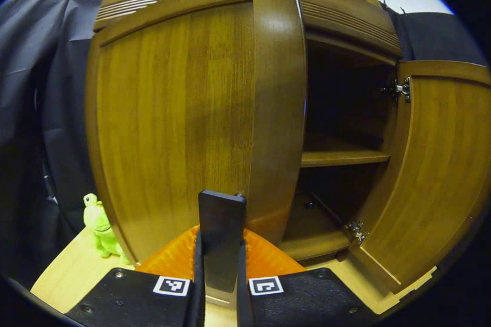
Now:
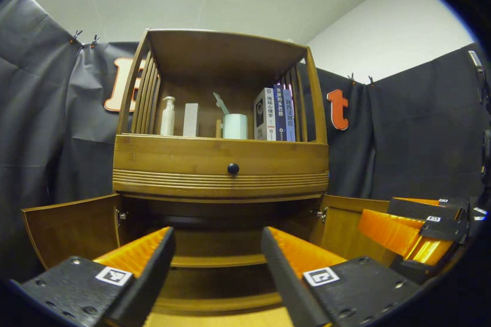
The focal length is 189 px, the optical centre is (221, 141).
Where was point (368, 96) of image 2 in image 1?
[403, 23]
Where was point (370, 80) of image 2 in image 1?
[402, 11]
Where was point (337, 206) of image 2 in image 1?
[422, 73]
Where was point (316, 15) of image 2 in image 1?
out of view
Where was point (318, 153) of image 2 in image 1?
[381, 13]
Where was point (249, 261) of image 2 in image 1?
[309, 158]
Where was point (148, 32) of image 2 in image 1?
out of view
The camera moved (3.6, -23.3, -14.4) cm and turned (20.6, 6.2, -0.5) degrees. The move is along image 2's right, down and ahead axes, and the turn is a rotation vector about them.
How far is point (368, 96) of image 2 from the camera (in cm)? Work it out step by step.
Same point in image 1: (403, 23)
Lens distortion: too large to triangulate
Depth by eye ≈ 99.2 cm
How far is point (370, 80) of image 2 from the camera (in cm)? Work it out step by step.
Same point in image 1: (402, 11)
Lens distortion: too large to triangulate
Depth by eye ≈ 95.8 cm
